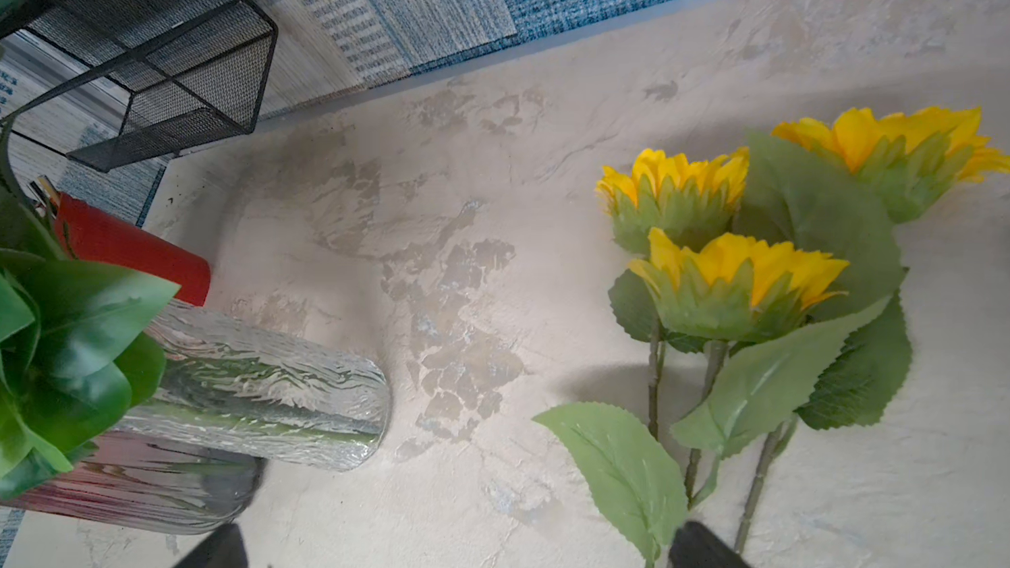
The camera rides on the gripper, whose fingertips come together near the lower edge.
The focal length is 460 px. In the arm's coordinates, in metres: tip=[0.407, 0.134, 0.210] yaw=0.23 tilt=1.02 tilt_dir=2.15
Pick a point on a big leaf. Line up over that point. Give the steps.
Big leaf: pixel (625, 465)
Going straight down, the gripper lands at: (632, 550)
Gap right in the picture ≈ 0.008 m
Gap up in the picture ≈ 0.037 m
Picture right, in the arm's axes = (cos(yaw), sin(yaw)) = (cos(0.23), sin(0.23)) = (0.974, 0.228)
Picture up, in the arm's axes = (-sin(yaw), cos(yaw)) = (-0.228, 0.974)
Move = gap right × picture right + gap up × picture up = 0.008 × (0.974, 0.228) + 0.037 × (-0.228, 0.974) = (-0.001, 0.038) m
Goal = tip + move = (0.407, 0.134) + (-0.001, 0.038) = (0.406, 0.172) m
Distance to move = √((-0.001)² + 0.038²) = 0.038 m
Lined up before moving (within 0.02 m)? 0.038 ≥ 0.02, so no
